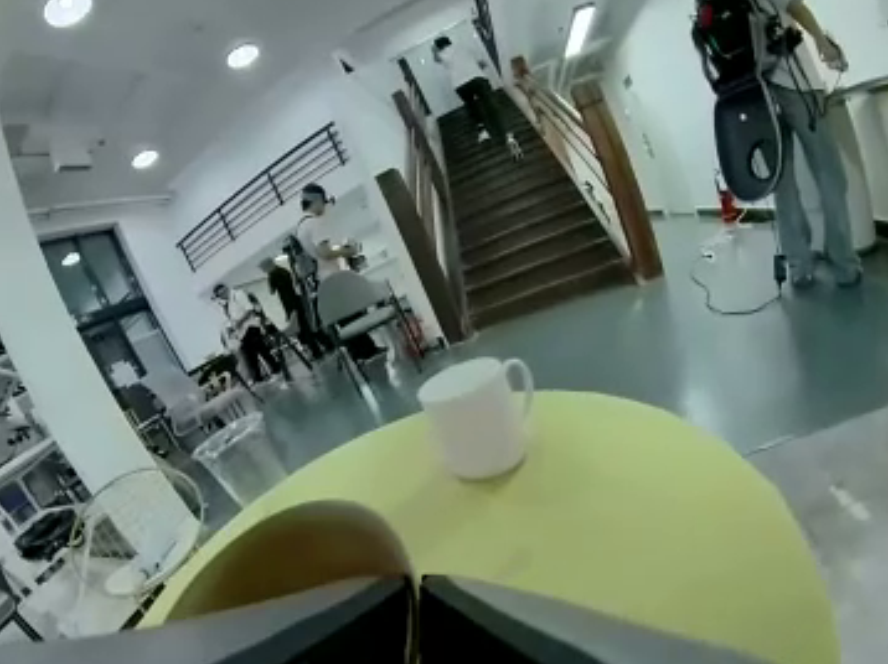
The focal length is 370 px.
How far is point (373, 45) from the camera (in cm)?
535.8
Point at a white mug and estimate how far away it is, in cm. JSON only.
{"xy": [479, 417], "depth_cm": 31.6}
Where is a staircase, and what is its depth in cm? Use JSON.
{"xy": [539, 224], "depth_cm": 287.4}
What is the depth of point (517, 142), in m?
3.78
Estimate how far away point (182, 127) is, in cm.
543.4
